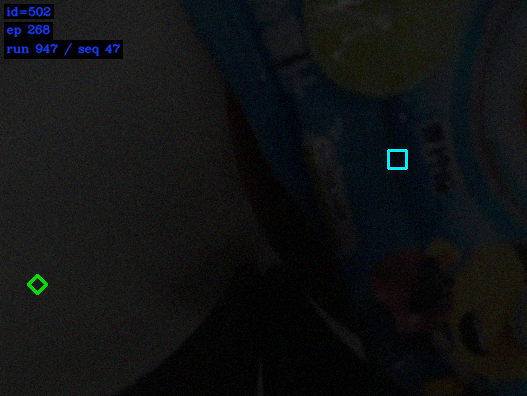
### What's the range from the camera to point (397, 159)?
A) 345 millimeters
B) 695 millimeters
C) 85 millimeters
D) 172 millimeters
C

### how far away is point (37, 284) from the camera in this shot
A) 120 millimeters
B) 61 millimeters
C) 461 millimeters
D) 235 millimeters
A

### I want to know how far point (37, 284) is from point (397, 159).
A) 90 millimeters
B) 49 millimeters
A

